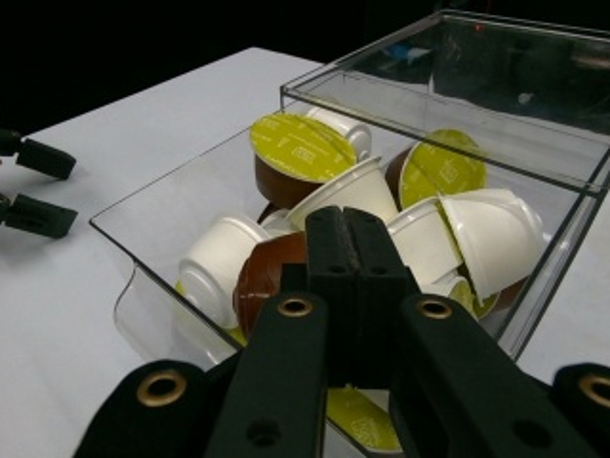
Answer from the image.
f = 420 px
- measured depth of the spot at pixel (x=302, y=350) (cm): 6
- the spot at pixel (x=372, y=355) camera depth (cm): 8
- closest between the spot at pixel (x=378, y=355) and the spot at pixel (x=86, y=233): spot at pixel (x=378, y=355)
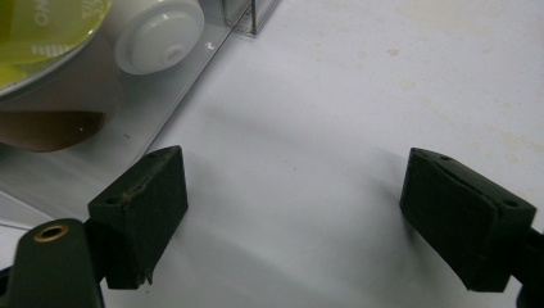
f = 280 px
- measured depth of the lime lid at (x=48, y=28) (cm): 6
- the white capsule at (x=157, y=35) camera depth (cm): 9
- closest between the brown capsule at (x=57, y=109) and the spot at pixel (x=163, y=135): brown capsule at (x=57, y=109)
